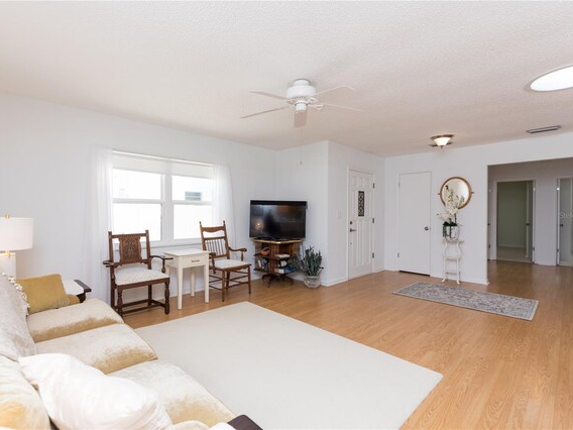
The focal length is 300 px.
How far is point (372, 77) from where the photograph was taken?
2599mm

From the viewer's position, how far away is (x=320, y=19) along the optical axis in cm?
182

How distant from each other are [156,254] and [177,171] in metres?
1.26

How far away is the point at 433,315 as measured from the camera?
359cm

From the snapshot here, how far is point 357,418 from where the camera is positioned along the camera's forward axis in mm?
1808

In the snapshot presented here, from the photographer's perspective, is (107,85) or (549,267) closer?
(107,85)

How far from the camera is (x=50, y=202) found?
10.5ft

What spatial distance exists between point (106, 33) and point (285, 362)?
9.04 ft

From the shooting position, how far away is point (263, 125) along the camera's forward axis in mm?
4009

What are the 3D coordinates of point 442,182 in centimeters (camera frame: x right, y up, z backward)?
(290, 61, -567)

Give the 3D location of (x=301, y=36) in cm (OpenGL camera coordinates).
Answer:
(9, 119, -199)

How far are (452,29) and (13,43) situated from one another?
3006mm

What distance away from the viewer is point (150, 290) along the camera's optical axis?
3.68 meters

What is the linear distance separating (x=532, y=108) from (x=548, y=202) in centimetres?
470

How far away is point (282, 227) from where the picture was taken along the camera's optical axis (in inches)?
195

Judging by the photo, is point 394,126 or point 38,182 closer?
point 38,182

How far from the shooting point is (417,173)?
5.98 metres

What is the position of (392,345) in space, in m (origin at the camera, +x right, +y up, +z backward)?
(0.98, -1.21, -2.79)

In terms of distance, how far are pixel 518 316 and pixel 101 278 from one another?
4943 mm

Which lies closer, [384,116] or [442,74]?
[442,74]

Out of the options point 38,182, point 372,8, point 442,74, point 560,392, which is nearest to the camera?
point 372,8

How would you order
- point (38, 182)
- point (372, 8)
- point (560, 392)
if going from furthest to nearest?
1. point (38, 182)
2. point (560, 392)
3. point (372, 8)

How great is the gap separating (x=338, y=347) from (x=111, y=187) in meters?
3.20
